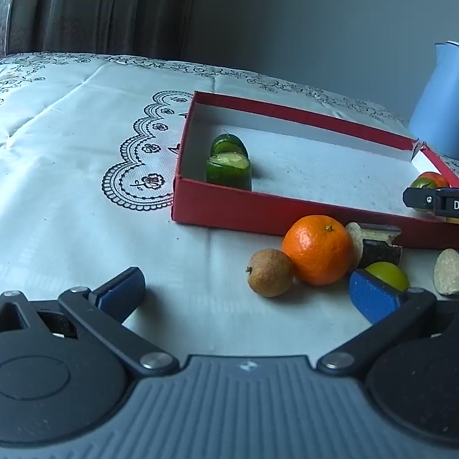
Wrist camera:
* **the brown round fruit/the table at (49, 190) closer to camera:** the brown round fruit
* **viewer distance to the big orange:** 16.7 cm
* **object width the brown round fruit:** 2.5 cm
